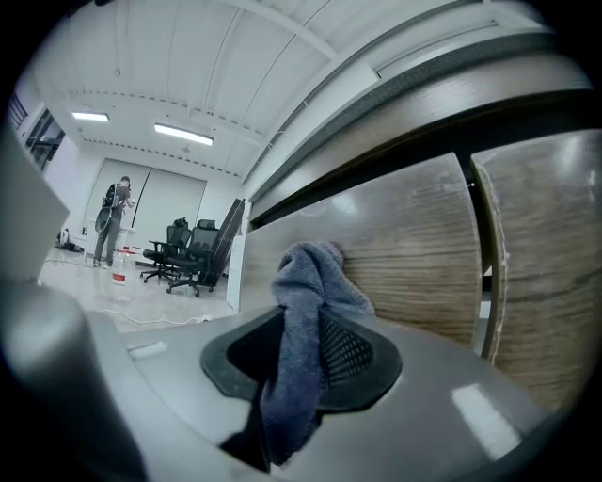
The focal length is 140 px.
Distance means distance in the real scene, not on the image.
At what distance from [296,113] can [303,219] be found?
235.2cm

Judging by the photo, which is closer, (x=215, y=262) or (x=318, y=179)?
(x=318, y=179)

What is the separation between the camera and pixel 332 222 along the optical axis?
120 mm

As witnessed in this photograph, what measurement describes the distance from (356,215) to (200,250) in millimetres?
2298

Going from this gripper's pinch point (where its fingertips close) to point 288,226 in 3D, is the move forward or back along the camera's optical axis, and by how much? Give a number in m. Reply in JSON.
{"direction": "forward", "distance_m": 0.071}

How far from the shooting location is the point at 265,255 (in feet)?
0.71

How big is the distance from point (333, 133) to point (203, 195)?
395.4 cm

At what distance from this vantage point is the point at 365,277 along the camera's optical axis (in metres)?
0.09

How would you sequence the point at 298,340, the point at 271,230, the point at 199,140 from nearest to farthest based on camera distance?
the point at 298,340
the point at 271,230
the point at 199,140

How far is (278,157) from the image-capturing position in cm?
185.5

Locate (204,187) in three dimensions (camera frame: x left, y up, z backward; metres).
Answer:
(2.594, 1.346, -3.055)

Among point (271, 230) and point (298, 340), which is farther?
point (271, 230)

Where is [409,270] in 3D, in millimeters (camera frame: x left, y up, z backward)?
(-57, -17, -66)

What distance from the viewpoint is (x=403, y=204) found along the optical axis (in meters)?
0.07

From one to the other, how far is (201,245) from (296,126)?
2.15 meters

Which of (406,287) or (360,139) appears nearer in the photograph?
(406,287)

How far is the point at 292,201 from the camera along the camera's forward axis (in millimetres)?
193

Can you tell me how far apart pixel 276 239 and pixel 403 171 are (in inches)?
6.60

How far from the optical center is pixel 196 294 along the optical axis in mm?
1412

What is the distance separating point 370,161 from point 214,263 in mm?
2577

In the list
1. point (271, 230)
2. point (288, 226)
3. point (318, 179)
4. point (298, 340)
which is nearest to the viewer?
point (298, 340)

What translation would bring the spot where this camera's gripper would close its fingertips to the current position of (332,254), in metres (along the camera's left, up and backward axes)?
(-0.028, 0.042, -0.001)

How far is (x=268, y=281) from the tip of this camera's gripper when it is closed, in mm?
101

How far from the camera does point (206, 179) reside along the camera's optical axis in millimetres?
3012

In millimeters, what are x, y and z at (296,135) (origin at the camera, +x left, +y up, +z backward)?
(114, 1316, -1531)

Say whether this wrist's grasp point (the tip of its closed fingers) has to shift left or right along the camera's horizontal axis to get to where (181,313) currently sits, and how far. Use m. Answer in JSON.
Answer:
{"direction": "left", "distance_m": 1.077}

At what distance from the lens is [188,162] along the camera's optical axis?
271.1 cm
